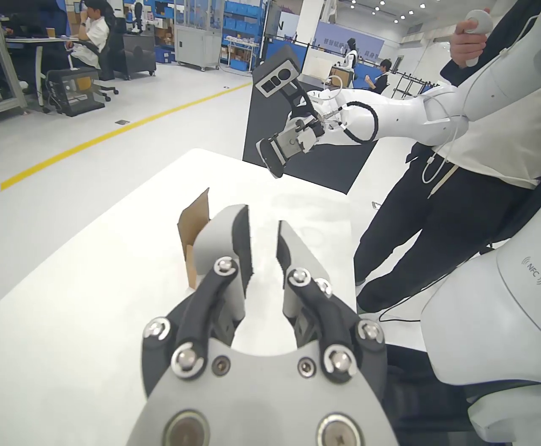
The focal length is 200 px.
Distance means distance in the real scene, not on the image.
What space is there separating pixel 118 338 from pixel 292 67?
471 millimetres

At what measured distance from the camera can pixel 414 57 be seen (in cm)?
508.3

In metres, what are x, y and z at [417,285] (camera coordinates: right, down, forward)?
(0.633, 0.247, 0.804)

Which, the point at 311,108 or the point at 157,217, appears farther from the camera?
the point at 157,217

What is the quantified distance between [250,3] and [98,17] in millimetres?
4905

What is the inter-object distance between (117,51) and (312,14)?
529.3cm

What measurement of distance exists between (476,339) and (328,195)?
20.00 inches

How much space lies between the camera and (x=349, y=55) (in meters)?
4.240

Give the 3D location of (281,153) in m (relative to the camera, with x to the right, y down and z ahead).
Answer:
(0.028, -0.113, 0.320)

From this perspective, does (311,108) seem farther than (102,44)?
No

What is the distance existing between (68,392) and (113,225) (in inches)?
12.06

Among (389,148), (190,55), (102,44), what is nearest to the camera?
(102,44)

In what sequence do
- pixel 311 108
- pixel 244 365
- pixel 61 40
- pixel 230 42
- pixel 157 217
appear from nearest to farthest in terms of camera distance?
pixel 244 365
pixel 311 108
pixel 157 217
pixel 61 40
pixel 230 42

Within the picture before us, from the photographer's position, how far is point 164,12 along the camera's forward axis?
5.018 meters

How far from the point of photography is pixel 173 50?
16.827 feet

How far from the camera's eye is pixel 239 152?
217.2 centimetres

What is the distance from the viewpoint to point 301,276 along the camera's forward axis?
88 mm

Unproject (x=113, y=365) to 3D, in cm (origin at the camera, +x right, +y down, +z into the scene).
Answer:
(-21.3, 19.9, 26.8)

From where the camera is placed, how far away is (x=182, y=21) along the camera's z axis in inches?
176.57

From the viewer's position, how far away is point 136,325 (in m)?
0.311

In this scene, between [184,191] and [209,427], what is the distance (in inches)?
22.41

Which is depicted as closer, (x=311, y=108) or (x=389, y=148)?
(x=311, y=108)

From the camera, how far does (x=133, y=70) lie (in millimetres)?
3234
